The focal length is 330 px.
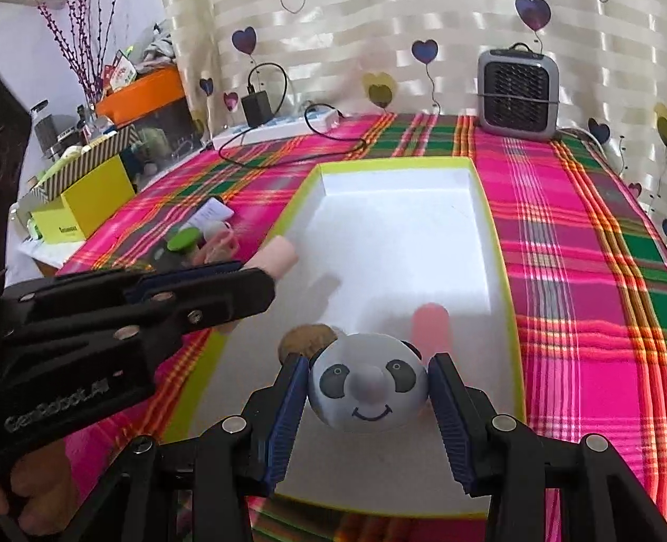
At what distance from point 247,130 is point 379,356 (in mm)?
576

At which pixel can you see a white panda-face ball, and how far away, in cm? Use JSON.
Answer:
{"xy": [368, 388], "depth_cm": 10.5}

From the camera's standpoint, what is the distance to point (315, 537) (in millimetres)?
104

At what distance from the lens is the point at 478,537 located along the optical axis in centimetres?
8.8

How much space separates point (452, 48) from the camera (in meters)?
0.418

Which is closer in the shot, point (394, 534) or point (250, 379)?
point (394, 534)

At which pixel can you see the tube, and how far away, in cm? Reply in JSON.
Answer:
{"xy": [279, 256], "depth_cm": 14.2}

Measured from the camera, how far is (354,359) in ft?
0.375

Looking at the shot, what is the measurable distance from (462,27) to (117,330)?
575 millimetres

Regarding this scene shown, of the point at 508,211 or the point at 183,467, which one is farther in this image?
the point at 508,211

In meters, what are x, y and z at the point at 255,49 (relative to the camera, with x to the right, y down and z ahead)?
(-0.174, -0.457, 0.547)

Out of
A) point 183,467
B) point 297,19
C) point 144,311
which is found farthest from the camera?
point 297,19

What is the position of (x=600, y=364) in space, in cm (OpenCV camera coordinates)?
(14.4, 5.1, 12.7)

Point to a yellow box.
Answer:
(88, 201)

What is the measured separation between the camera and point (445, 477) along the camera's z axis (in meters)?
0.112

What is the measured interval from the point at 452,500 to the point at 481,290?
0.128 m

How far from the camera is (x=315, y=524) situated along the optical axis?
4.30 inches

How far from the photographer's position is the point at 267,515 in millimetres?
116

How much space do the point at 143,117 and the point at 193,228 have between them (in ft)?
1.531

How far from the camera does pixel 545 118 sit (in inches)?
13.19
